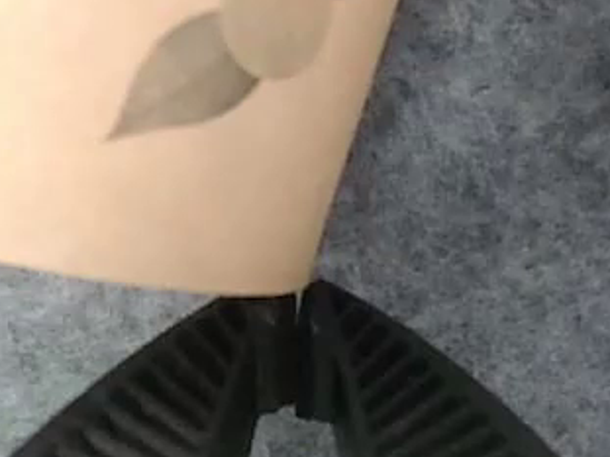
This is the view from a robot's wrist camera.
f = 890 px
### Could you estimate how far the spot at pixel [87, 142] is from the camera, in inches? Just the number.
3.5

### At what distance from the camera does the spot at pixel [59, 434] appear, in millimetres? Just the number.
95

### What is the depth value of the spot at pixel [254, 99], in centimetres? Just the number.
9.2

